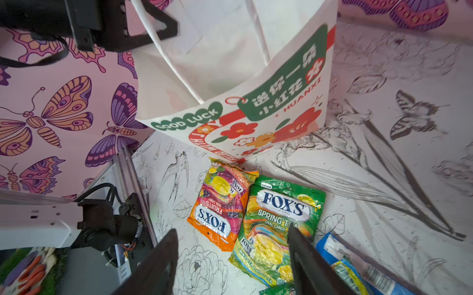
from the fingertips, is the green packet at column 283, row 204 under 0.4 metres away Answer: yes
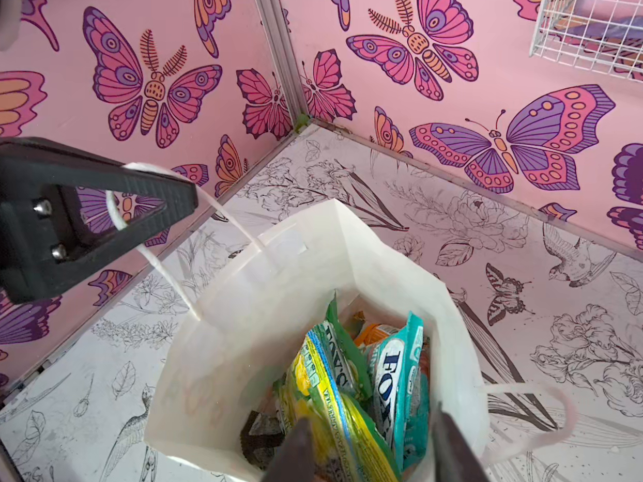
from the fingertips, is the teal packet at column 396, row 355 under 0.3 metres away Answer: yes
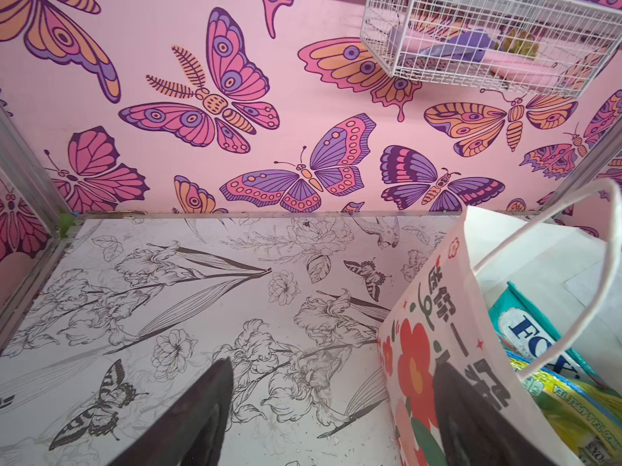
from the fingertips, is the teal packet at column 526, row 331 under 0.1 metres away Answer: no
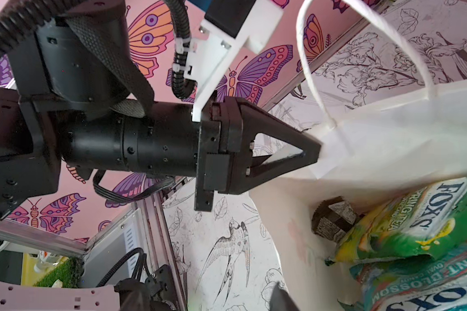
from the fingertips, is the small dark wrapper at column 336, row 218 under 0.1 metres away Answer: no
